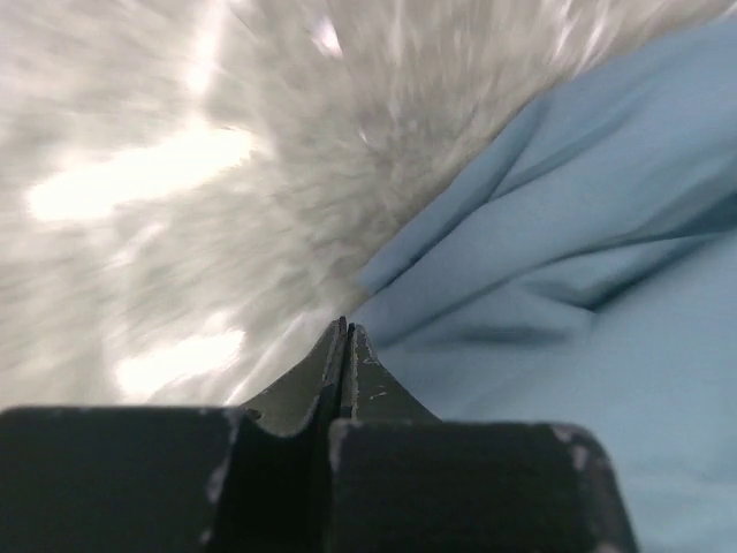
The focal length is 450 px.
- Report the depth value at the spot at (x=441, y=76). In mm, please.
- 182 mm
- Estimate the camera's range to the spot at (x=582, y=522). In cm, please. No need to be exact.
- 3 cm
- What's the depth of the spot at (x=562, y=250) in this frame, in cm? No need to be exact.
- 18 cm
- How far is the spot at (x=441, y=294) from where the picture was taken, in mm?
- 178 mm
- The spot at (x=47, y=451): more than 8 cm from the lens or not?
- no
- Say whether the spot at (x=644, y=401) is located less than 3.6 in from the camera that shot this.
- no
